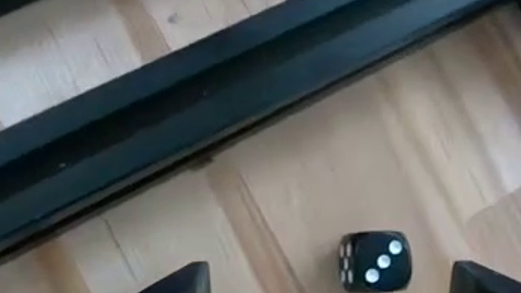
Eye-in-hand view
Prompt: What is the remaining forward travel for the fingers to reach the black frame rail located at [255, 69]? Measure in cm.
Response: about 1.5 cm

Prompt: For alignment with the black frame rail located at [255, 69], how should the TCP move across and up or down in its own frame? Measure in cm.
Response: 1.8 cm to the left / 4.4 cm up

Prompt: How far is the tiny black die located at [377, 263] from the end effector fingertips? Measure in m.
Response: about 0.010 m

